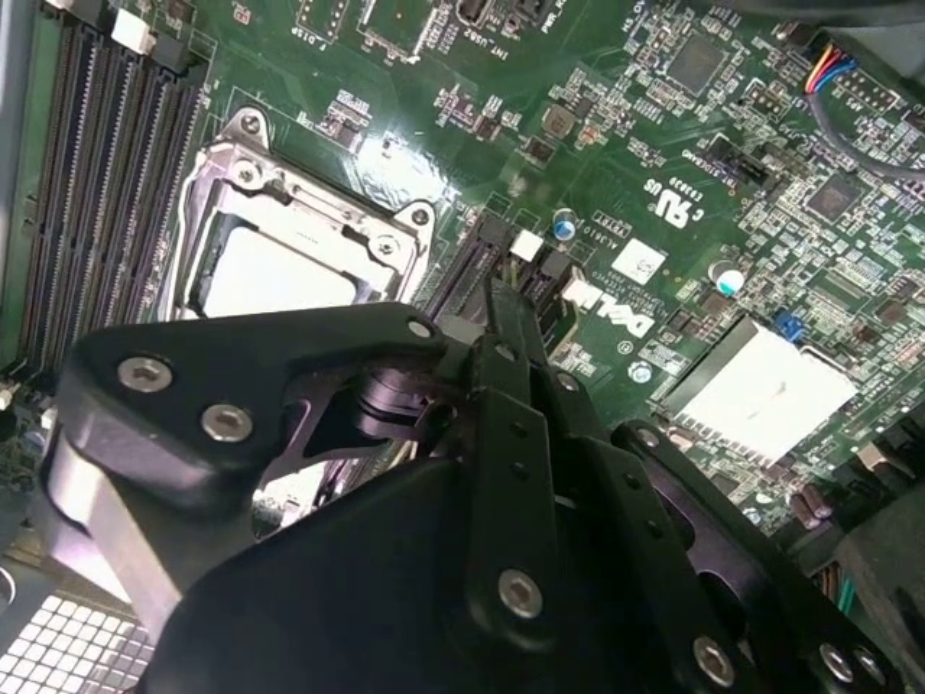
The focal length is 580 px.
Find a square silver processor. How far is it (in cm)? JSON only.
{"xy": [759, 393], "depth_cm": 19.1}
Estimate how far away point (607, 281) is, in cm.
18.5
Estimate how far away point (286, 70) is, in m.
0.159
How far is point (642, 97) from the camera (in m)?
0.156
